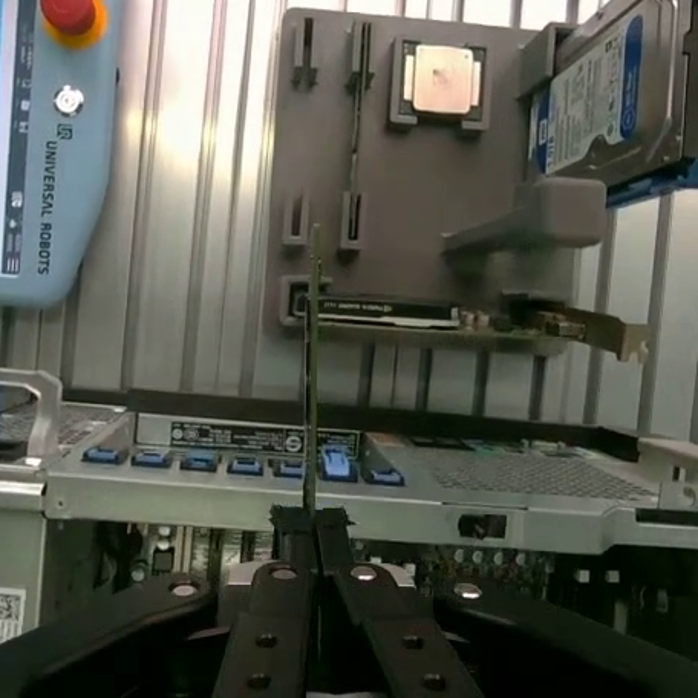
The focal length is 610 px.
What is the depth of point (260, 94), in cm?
40.1
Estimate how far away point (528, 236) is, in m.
0.280
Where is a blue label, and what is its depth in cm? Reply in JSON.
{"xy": [634, 32], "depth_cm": 29.0}
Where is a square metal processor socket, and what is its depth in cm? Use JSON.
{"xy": [444, 69], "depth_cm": 38.5}
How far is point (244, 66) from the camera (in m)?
0.400
